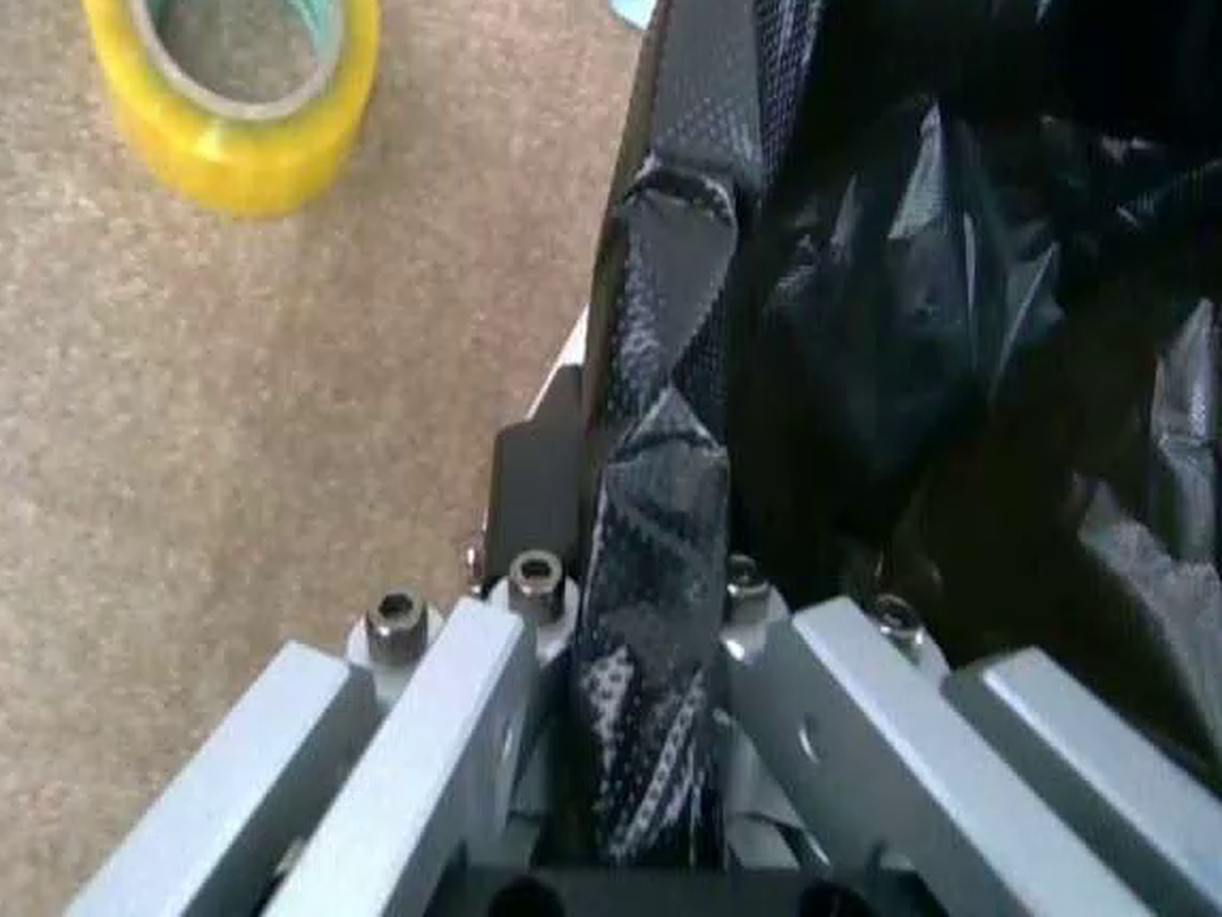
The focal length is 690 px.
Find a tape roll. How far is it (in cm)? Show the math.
Position in the image: (244, 158)
Edge pixels: (97, 54), (376, 54)
Apparent size = 376 - 97 = 279 px
True size ≈ 11.3 cm
Depth = focal length · true size / apparent size = 690 · 11.3 / 279 = 27.9 cm
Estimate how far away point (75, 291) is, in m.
0.291
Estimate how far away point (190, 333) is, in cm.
30.8
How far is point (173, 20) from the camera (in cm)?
32.3
